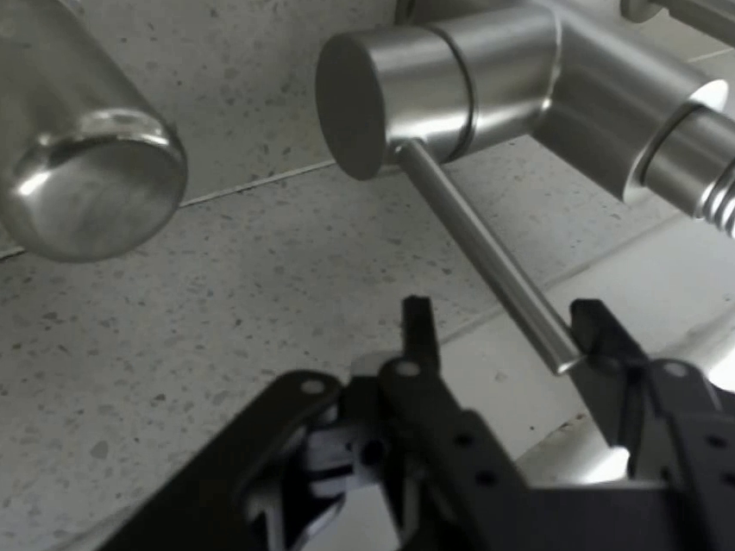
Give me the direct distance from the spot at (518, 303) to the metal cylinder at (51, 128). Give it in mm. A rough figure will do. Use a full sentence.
In the real scene, the spot at (518, 303) and the metal cylinder at (51, 128) are separated by 110 millimetres, point to point.
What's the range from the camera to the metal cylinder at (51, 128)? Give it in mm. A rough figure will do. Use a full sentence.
The depth at the metal cylinder at (51, 128) is 131 millimetres.
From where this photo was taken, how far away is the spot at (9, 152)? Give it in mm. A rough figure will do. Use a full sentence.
In camera coordinates, the spot at (9, 152) has a depth of 131 millimetres.
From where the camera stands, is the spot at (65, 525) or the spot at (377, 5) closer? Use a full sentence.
Between the spot at (65, 525) and the spot at (377, 5), the one that comes first in depth is the spot at (65, 525).
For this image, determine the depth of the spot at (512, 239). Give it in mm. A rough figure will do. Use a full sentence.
The z-distance from the camera to the spot at (512, 239) is 268 millimetres.
